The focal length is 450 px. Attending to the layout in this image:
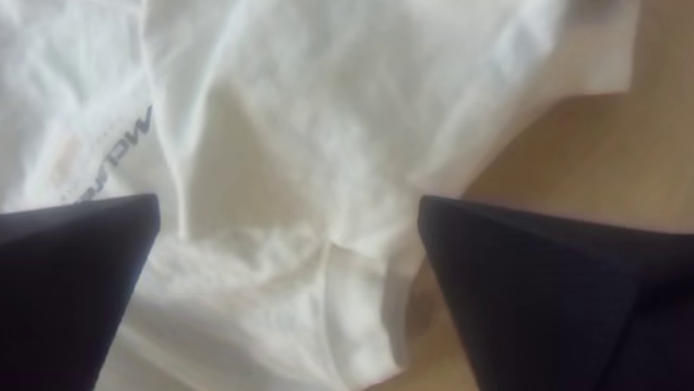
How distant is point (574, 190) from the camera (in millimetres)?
202

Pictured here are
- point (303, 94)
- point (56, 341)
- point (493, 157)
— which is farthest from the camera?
point (493, 157)

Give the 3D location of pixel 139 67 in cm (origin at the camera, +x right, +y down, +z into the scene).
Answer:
(-10.1, -6.0, 19.5)

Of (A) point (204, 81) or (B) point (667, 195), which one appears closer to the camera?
(A) point (204, 81)

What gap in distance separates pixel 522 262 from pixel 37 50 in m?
0.256

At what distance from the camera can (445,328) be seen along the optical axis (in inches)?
8.47

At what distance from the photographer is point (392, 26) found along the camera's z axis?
14.3cm

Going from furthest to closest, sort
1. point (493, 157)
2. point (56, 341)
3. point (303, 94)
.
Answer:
point (493, 157)
point (303, 94)
point (56, 341)

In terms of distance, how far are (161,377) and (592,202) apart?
0.229m

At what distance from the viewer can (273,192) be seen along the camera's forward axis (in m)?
0.170

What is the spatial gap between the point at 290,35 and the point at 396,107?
0.143 feet

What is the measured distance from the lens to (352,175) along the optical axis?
0.158m

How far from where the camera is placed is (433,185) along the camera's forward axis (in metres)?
0.164

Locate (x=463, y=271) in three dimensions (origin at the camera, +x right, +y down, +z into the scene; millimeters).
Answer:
(26, 18, 99)

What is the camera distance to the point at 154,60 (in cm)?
16.1

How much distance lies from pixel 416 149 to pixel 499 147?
0.178ft

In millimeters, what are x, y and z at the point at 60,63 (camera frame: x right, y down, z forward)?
(-154, -65, 198)

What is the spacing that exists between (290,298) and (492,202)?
0.102 meters

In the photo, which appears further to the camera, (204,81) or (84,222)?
(204,81)

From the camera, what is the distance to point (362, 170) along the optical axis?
0.516ft

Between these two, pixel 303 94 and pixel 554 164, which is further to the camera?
pixel 554 164

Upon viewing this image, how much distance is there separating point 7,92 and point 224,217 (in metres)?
0.162

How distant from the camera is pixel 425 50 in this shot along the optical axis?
0.146m
